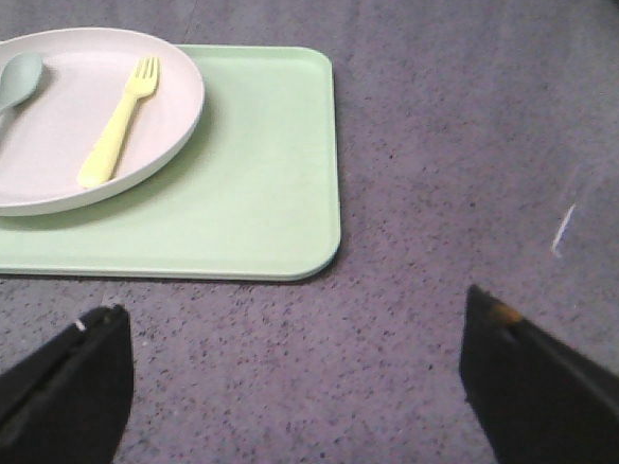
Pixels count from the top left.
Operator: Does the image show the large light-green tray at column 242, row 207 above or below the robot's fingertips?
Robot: above
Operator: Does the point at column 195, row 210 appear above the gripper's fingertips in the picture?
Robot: yes
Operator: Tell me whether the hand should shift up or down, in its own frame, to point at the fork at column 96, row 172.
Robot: down
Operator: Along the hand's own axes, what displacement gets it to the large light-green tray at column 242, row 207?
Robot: 33mm left; 60mm down; 233mm forward
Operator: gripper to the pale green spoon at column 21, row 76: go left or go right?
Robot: left
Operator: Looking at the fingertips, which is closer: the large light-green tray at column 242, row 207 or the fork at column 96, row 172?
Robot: the large light-green tray
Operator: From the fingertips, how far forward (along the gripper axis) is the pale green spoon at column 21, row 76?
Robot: 355mm
